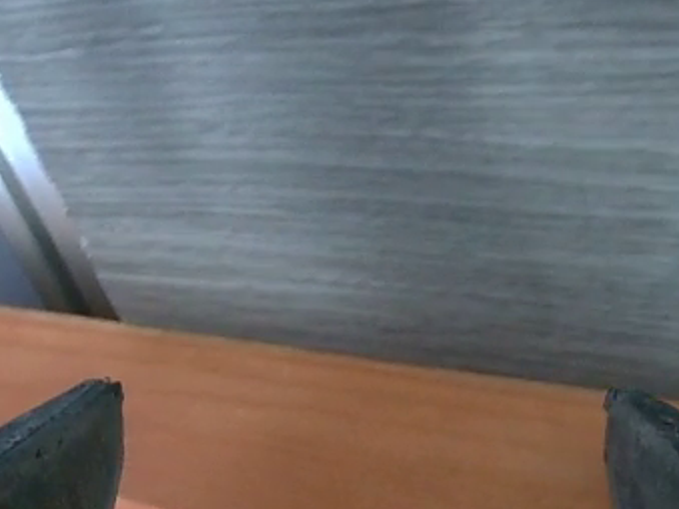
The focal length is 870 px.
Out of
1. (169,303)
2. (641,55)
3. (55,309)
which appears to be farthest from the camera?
(55,309)

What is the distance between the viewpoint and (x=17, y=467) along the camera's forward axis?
0.351ft

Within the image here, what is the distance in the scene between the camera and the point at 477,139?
14.5 centimetres

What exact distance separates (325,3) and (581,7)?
41mm

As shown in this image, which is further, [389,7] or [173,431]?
[173,431]

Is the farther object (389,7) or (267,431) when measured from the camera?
(267,431)

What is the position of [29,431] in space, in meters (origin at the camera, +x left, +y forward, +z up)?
(0.042, 0.119, -0.024)

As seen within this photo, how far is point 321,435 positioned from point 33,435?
7.2cm

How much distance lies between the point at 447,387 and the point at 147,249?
0.075 metres

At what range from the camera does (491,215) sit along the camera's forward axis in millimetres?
154

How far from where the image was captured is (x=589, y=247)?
149 millimetres

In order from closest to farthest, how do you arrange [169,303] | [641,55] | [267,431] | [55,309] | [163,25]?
[641,55] < [163,25] < [267,431] < [169,303] < [55,309]

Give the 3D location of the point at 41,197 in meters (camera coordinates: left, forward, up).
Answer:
(0.072, 0.214, 0.014)

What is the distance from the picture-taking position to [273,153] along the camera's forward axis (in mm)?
166

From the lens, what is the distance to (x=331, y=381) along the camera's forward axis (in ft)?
0.619

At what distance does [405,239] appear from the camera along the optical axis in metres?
0.166

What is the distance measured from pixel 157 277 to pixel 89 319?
33 millimetres

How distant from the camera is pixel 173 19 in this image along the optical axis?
0.510ft

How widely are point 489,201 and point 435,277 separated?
0.076ft

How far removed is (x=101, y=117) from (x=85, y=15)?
0.074 feet

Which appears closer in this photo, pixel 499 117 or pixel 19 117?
pixel 499 117

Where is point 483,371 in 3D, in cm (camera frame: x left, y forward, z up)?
(-3.0, 18.0, -2.5)

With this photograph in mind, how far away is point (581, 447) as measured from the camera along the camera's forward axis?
0.520 ft
